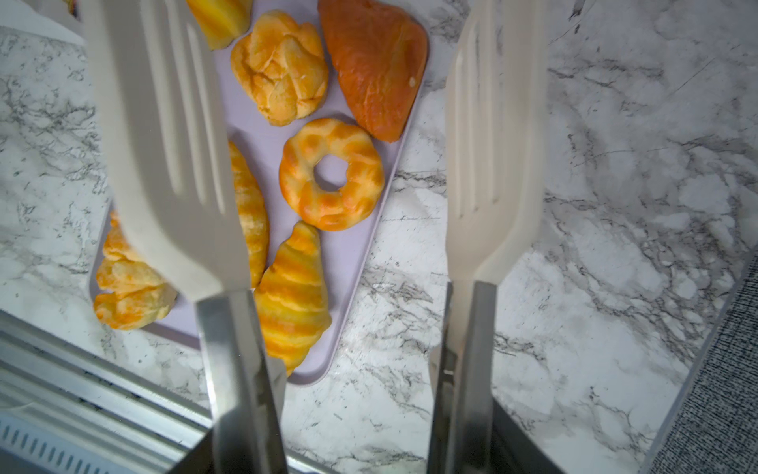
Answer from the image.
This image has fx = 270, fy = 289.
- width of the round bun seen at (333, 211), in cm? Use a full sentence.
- A grasp on the round bun seen at (333, 211) requires a jaw opening of about 9.9 cm.
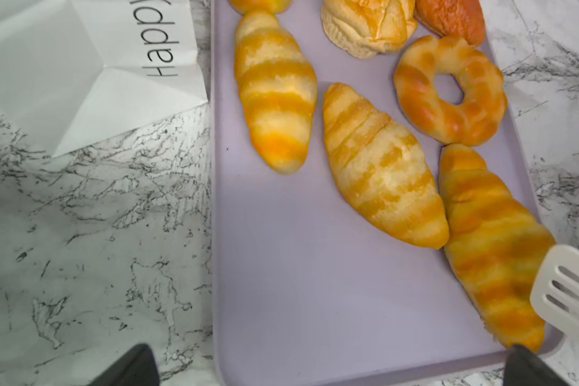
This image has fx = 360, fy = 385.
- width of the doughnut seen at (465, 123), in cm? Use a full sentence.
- A grasp on the doughnut seen at (465, 123) requires a jaw opening of about 10.1 cm.
